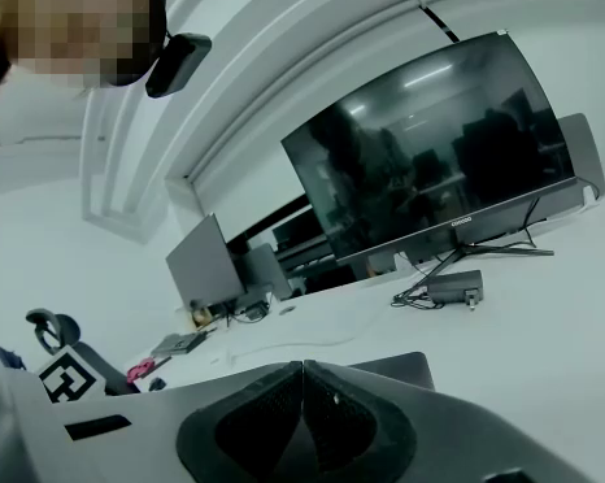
hey which is further back, the point at (399, 136) or the point at (312, 98)
The point at (312, 98) is further.

Tell me how far it is between the point at (395, 125) and the point at (251, 217).
Around 0.931m.

Between the point at (310, 374) and the point at (378, 178), which is nearer the lens?
Should be the point at (310, 374).

